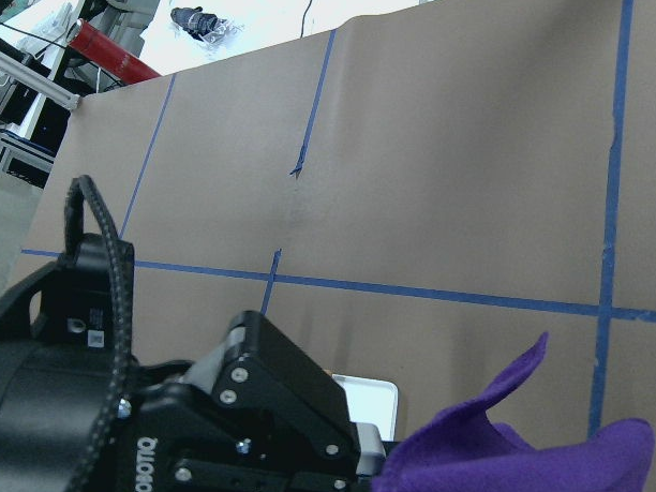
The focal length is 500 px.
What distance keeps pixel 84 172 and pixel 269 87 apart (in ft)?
1.787

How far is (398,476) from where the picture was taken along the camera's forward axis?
20.0cm

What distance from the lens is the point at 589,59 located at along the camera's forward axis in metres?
0.516

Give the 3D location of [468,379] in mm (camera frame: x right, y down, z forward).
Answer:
(138, 131, 483)

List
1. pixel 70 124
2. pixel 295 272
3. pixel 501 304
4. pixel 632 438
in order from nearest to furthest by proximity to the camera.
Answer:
pixel 632 438, pixel 501 304, pixel 295 272, pixel 70 124

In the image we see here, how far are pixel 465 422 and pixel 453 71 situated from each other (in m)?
0.490

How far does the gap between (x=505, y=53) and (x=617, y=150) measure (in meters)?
0.185

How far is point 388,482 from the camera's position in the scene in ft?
0.650

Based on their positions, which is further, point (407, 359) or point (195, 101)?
point (195, 101)

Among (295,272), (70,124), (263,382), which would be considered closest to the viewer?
(263,382)

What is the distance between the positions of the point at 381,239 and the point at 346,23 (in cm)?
37.2

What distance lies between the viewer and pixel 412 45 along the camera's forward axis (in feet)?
2.181

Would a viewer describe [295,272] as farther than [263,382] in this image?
Yes

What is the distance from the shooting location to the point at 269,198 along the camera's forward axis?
2.403 ft

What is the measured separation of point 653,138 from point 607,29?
14.0cm

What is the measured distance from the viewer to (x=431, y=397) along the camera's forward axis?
19.67 inches

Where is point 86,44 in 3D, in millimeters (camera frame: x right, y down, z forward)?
(-532, -444, 1090)

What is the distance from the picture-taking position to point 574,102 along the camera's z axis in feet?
1.677

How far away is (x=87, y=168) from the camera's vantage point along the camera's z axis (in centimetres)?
110.7

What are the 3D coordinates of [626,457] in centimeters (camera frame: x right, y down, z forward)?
(14.9, 10.6, 24.6)

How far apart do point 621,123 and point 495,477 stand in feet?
1.325

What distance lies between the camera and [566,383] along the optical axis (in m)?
0.434

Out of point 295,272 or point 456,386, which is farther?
point 295,272
